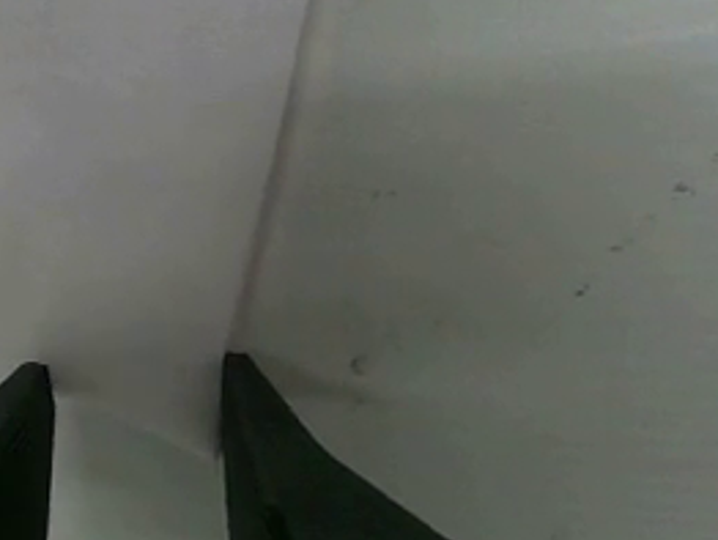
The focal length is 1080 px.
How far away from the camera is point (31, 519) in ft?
0.385

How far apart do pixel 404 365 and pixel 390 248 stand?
0.016m

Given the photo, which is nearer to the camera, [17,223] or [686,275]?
[686,275]

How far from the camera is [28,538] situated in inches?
4.59

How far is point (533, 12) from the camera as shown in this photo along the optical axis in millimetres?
131

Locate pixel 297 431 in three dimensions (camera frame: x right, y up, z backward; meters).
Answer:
(-0.007, -0.017, -0.115)

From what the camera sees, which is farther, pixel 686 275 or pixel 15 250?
pixel 15 250

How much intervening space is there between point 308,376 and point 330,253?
0.058 feet

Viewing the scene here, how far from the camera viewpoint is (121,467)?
161mm

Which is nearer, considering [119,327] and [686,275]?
[686,275]

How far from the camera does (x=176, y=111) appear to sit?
0.145m

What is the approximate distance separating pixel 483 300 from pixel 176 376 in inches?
1.78

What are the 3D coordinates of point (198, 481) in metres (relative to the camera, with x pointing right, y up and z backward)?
(-0.024, -0.031, -0.158)

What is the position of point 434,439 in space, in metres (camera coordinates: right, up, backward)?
(0.009, -0.022, -0.147)

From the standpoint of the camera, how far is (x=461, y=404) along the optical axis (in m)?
0.144

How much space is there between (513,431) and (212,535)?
4.8cm

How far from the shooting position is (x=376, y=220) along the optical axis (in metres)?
0.141

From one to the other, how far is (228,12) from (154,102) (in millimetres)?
16

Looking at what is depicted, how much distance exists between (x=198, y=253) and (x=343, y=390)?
2.7 cm

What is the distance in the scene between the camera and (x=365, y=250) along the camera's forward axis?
0.143m

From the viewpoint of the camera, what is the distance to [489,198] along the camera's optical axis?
0.137 meters
